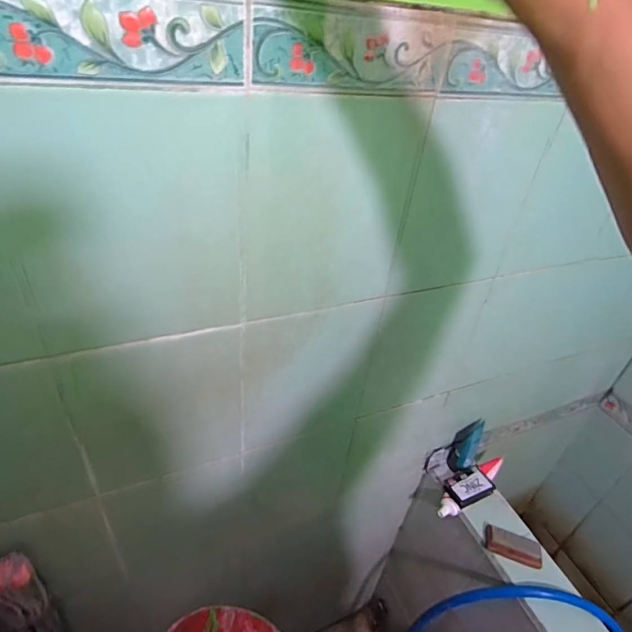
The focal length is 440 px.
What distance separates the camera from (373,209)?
51.0 centimetres

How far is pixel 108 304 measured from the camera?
1.455 feet

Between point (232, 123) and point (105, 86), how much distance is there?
102mm

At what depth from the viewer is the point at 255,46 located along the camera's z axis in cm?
35.8

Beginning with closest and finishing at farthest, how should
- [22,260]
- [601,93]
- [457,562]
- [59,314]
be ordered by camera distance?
[601,93] → [22,260] → [59,314] → [457,562]

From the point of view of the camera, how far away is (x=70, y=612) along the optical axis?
0.759m

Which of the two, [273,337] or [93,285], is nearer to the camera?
[93,285]

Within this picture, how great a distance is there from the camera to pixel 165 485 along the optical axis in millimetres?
643

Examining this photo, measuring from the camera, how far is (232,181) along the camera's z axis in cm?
41.7

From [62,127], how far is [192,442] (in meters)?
0.434

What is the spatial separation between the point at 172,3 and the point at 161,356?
0.345m

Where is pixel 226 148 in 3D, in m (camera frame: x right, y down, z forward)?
(-0.082, -0.153, 0.398)

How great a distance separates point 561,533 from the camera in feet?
4.880

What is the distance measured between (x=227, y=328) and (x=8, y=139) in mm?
275

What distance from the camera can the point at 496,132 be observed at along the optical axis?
1.721ft

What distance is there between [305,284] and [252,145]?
178 mm

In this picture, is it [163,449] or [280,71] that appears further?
[163,449]

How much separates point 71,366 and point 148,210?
19.2 centimetres

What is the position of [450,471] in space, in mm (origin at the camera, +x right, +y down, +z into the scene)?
(314, 361, 1013)

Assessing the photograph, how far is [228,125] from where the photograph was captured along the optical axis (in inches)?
15.20

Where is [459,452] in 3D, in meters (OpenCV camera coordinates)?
(0.328, 0.310, 0.993)

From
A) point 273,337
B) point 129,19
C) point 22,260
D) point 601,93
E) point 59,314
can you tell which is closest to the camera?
point 601,93
